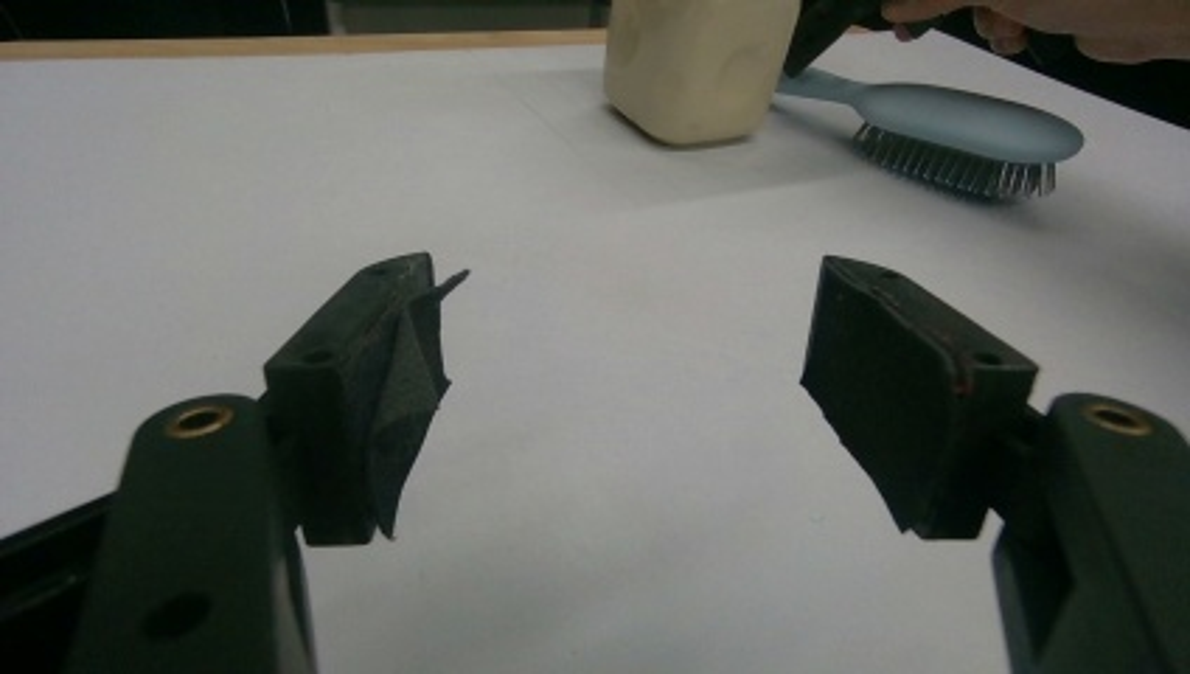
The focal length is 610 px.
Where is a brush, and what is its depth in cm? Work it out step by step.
Position in the image: (964, 141)
Endpoints: (915, 179), (935, 89)
Span in pixels = √((935 - 915)² + (179 - 89)²) = 92 px
Physical span ≈ 5.2 cm
Distance = focal length · physical span / span in pixels = 610 · 5.2 / 92 = 34.5 cm
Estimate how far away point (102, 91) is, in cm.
31.0
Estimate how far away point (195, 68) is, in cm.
34.7
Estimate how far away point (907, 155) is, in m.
0.356
